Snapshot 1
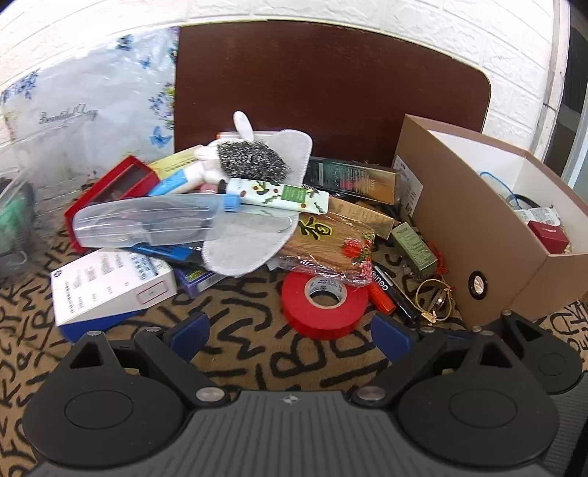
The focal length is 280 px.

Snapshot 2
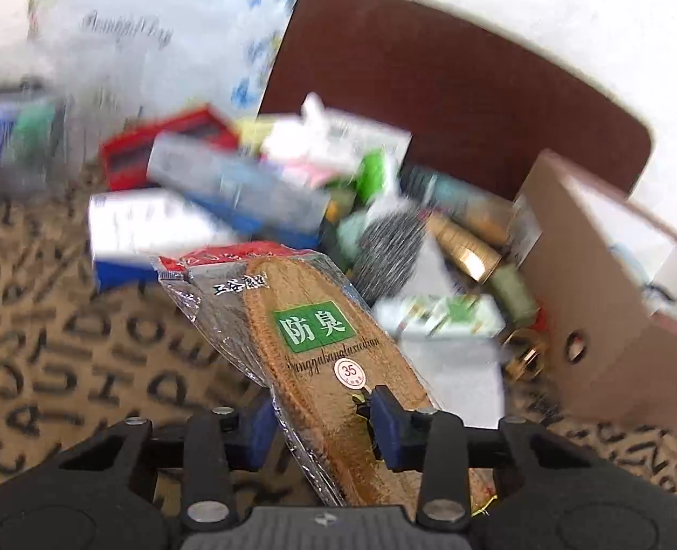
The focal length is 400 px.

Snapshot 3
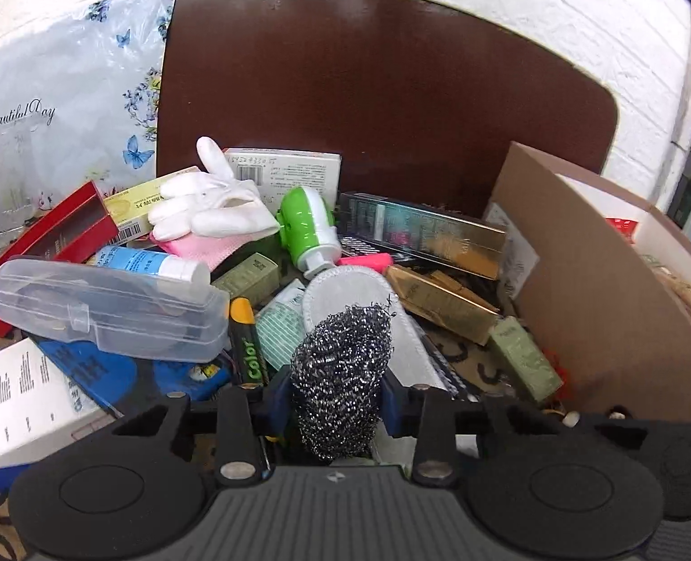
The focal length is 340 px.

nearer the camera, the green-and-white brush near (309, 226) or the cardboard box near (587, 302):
The cardboard box
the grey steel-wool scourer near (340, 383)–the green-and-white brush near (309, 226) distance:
13.6 cm
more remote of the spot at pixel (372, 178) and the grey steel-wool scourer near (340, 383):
The spot at pixel (372, 178)
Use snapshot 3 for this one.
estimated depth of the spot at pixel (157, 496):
4.5 cm
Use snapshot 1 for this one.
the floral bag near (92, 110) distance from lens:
32.2 cm
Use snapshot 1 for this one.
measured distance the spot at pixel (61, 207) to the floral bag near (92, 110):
16.8 cm
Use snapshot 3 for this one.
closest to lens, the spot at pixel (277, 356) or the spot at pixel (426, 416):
The spot at pixel (426, 416)
